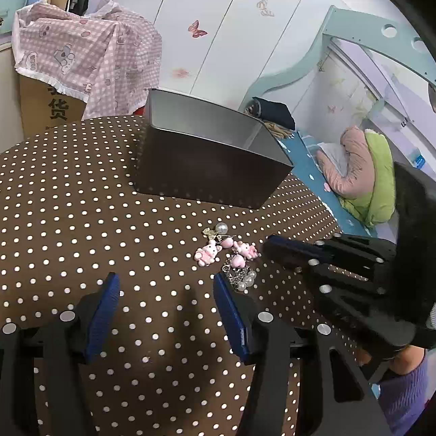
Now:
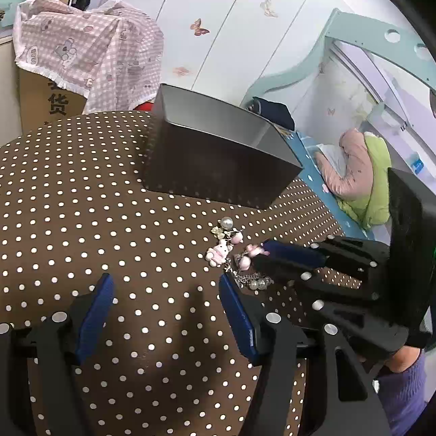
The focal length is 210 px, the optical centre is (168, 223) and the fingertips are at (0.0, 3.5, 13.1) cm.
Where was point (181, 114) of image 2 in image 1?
[170, 119]
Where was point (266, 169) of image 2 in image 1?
[256, 169]
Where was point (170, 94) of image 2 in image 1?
[159, 99]
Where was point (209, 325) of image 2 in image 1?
[200, 323]
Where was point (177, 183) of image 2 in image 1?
[168, 185]
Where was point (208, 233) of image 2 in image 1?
[197, 234]
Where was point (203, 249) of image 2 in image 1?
[192, 249]
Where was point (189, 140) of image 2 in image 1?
[178, 144]
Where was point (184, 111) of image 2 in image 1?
[174, 115]
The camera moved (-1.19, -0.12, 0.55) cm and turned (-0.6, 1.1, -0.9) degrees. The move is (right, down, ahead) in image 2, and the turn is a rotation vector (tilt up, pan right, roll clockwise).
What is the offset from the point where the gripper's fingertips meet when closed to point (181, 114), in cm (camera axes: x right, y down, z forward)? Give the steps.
In image 1: (170, 119)
Lens distortion: too large to triangulate
Estimated depth: about 21.2 cm
Right of the camera: about 1.5 cm
Down from the camera: about -12.2 cm
Offset = (right, down, depth) - fingertips = (1.5, -12.2, 21.2) - (0.0, 3.5, 13.1) = (1.5, -15.7, 8.1) cm
Between the fingers? no
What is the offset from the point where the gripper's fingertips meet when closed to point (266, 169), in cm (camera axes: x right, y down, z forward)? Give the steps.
In image 1: (256, 169)
Lens distortion: too large to triangulate
Estimated depth: about 17.0 cm
Right of the camera: about 8.8 cm
Down from the camera: about -4.9 cm
Offset = (right, down, depth) - fingertips = (8.8, -4.9, 17.0) - (0.0, 3.5, 13.1) = (8.8, -8.4, 3.9) cm
Between the fingers? no
